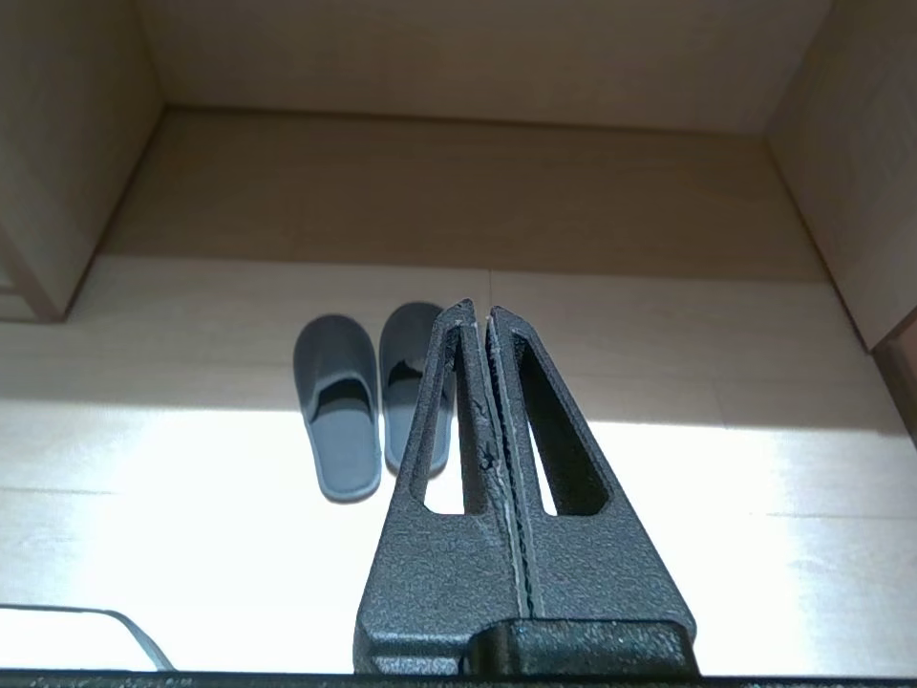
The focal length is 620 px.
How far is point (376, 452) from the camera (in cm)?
76.9
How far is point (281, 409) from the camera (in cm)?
80.9
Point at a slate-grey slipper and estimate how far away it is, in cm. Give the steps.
Pixel: (331, 356)
Endpoints: (302, 410), (376, 406)
Size in pixels = √((376 - 302)² + (410 - 406)²) = 74 px
True size ≈ 9.6 cm
Depth = focal length · true size / size in pixels = 620 · 9.6 / 74 = 80.4 cm
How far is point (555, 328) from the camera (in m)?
0.899
